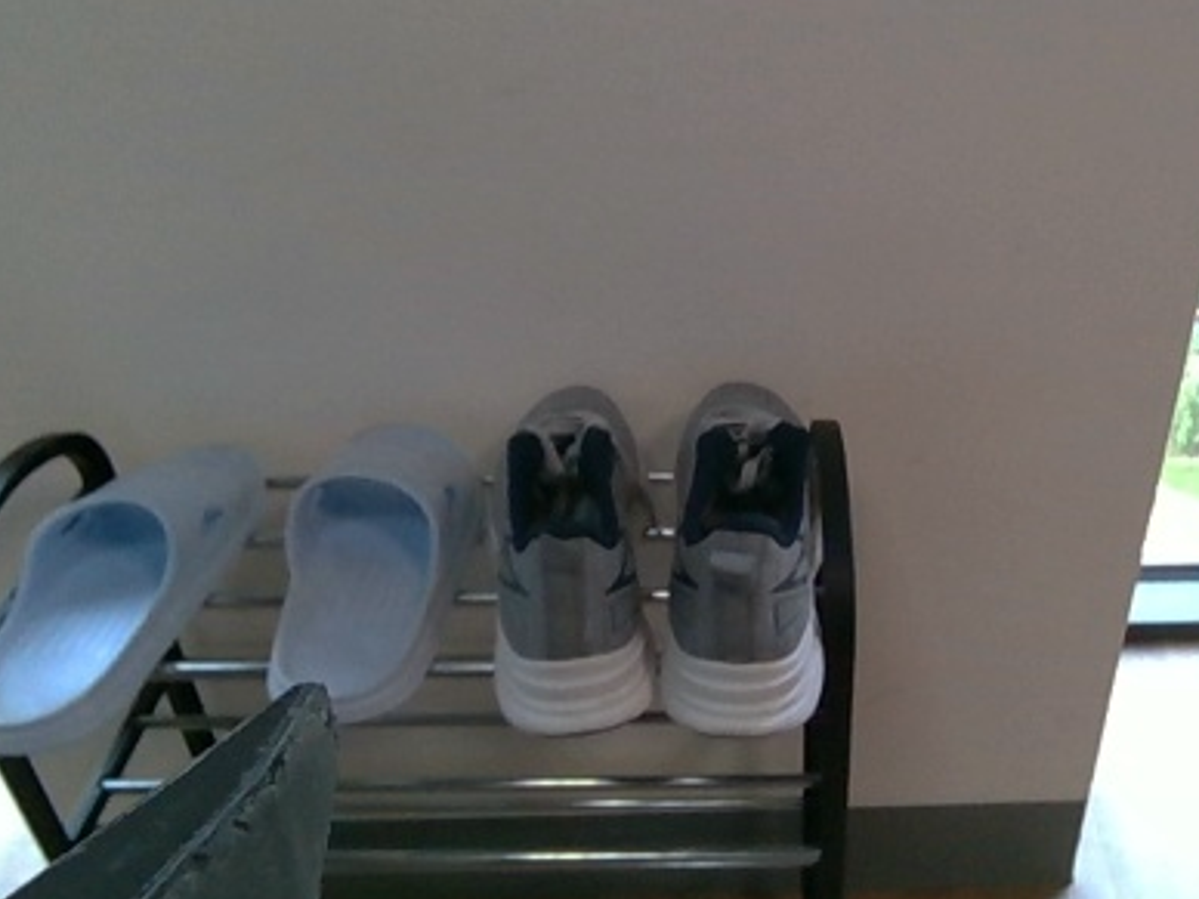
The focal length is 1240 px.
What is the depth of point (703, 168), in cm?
62.1
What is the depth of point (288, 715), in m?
0.09
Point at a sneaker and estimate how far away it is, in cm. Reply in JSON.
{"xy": [743, 653], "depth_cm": 58.3}
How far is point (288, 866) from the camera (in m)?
0.09
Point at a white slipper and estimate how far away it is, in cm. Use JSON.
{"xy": [118, 569], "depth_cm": 58.9}
